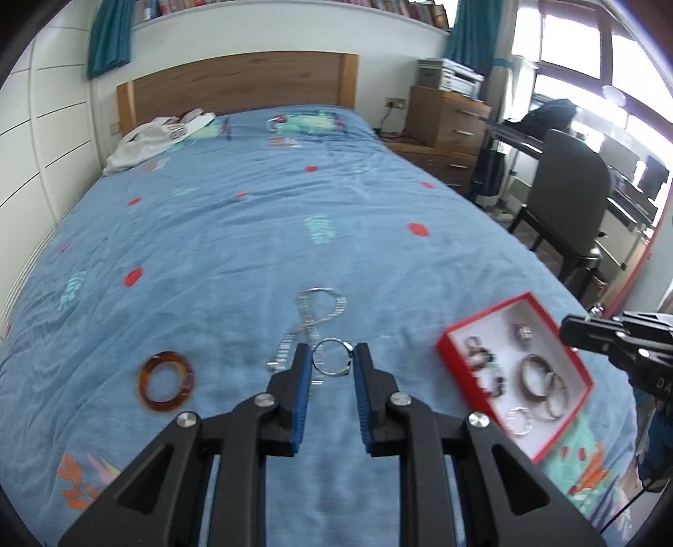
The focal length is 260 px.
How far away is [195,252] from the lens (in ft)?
1.297

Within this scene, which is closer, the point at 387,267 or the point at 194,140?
the point at 387,267

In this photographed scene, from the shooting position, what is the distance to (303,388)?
0.091 meters

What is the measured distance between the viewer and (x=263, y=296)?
33.7 cm

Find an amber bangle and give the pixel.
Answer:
(165, 381)

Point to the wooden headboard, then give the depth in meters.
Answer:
(236,86), 1.136 meters

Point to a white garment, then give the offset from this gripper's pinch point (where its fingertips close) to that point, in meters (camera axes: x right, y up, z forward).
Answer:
(156, 137), offset (-0.850, 0.736, 0.744)

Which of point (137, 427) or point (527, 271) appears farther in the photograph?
point (527, 271)

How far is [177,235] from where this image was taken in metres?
0.428

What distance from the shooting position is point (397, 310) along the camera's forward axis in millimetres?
340

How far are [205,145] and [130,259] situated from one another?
0.790 metres

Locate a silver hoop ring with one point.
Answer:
[331,363]

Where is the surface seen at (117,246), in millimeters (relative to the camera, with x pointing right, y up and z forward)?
(-457, 78, 401)

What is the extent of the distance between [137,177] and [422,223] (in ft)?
3.213

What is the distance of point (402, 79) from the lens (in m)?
1.399

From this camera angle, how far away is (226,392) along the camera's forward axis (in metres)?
0.241

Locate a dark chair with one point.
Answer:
(568, 202)

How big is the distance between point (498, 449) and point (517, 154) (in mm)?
2064

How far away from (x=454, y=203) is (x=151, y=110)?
173.1 centimetres

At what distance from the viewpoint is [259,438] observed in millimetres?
65

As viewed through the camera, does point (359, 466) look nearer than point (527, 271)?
Yes

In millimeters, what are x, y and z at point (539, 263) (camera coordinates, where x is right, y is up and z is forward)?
(494, 48, 473)
